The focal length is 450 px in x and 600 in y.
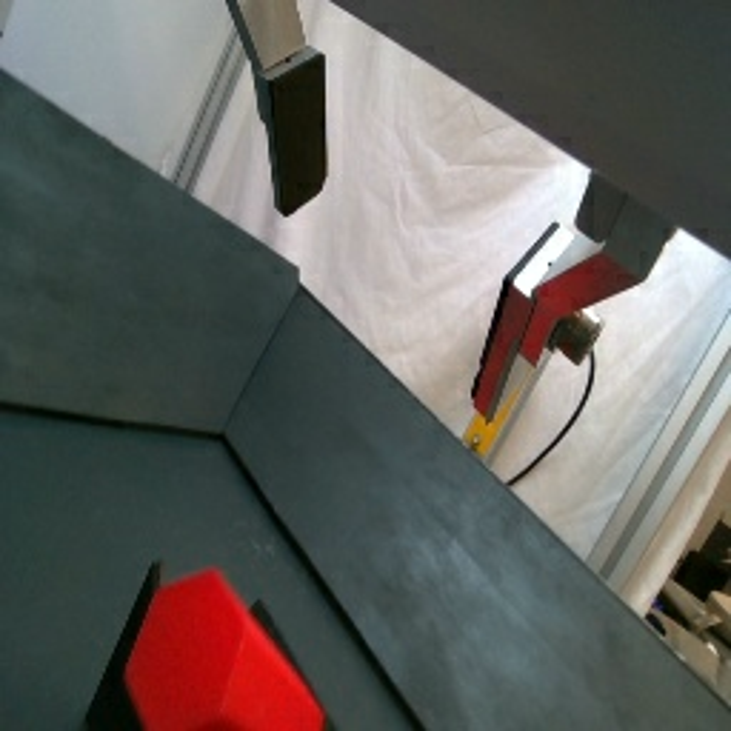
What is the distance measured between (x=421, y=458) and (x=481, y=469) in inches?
2.62

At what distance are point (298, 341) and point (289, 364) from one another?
0.033 meters

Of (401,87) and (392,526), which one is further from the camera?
(401,87)

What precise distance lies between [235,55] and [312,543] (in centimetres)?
81.7

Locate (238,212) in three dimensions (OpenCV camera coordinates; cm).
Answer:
(-23.6, -23.4, 89.1)

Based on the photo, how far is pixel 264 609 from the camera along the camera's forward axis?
0.987 ft

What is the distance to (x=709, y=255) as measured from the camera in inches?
19.59

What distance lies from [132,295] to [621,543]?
537mm

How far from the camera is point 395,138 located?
0.775 meters

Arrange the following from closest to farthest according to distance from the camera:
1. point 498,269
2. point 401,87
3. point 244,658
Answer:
point 244,658
point 498,269
point 401,87

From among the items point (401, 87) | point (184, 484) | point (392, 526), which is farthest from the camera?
point (401, 87)

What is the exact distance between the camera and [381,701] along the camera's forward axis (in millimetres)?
367

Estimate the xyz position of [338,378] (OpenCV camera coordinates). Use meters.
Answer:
(-0.023, 0.009, 0.566)

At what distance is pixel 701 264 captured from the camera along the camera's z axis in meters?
0.502

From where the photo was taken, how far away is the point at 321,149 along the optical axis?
147 mm

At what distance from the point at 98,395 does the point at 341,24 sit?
72.3 centimetres

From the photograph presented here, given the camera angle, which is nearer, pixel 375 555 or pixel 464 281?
pixel 375 555

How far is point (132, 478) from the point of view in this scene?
0.379 m

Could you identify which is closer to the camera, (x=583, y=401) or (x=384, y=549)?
(x=384, y=549)

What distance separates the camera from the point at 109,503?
0.340 metres

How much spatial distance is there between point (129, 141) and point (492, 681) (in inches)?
39.07

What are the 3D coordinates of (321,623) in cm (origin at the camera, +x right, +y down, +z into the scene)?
(-3.1, 16.8, 39.1)

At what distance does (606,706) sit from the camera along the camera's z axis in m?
0.369
